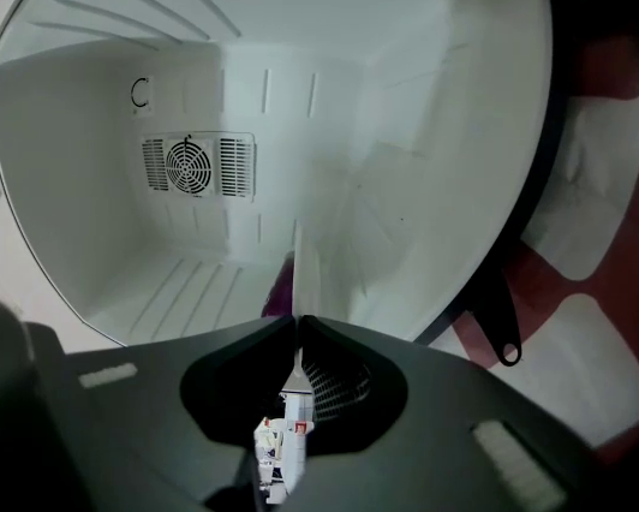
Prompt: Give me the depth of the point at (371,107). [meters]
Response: I'd say 0.171 m.

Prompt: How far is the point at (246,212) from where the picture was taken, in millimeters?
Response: 277 mm or so.

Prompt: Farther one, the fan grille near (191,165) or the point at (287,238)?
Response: The point at (287,238), it's more distant.

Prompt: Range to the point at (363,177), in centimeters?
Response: 20.7 cm.

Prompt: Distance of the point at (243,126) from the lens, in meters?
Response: 0.194 m from the camera.

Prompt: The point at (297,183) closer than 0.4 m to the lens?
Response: Yes.

